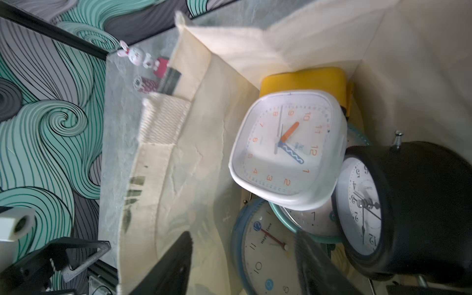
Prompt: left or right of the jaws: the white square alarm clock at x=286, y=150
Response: Right.

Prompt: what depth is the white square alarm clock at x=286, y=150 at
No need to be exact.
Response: 145 mm.

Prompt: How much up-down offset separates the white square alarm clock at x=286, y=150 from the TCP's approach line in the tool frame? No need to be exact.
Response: Up by 20 mm.

